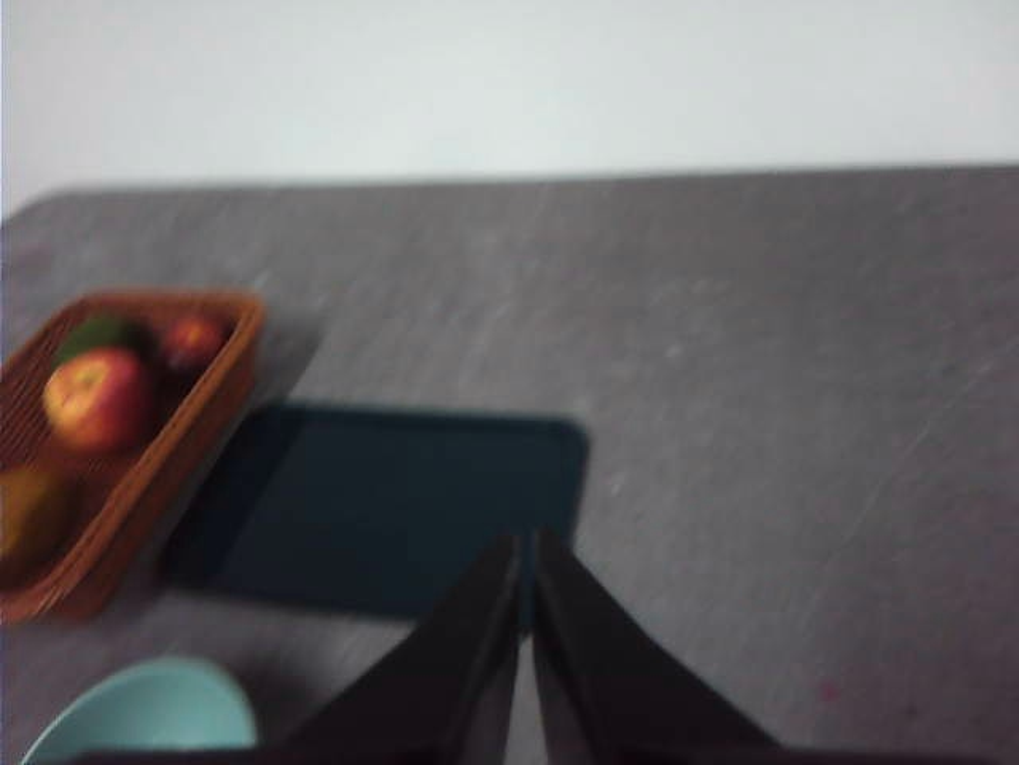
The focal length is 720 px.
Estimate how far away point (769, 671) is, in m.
0.374
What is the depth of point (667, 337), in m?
0.567
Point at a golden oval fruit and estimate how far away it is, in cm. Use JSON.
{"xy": [27, 507], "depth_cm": 46.3}
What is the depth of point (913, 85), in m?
0.644
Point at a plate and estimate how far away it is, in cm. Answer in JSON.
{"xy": [392, 502], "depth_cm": 48.2}
